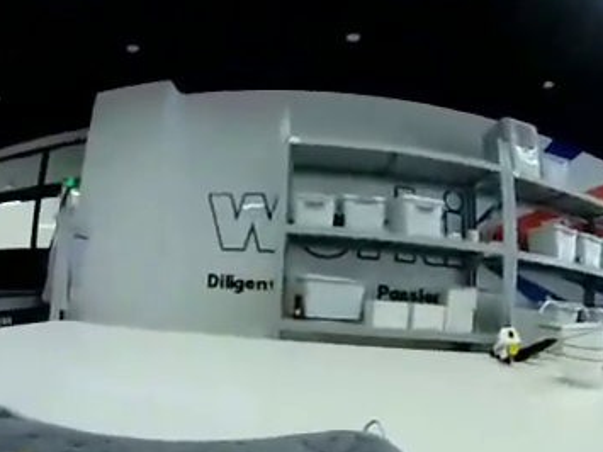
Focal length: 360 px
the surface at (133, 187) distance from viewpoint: 2621 mm
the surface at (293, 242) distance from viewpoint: 2675 mm
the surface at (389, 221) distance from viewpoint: 2303 mm
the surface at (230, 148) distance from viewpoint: 2837 mm
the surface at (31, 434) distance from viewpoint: 175 mm
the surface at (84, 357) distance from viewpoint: 522 mm
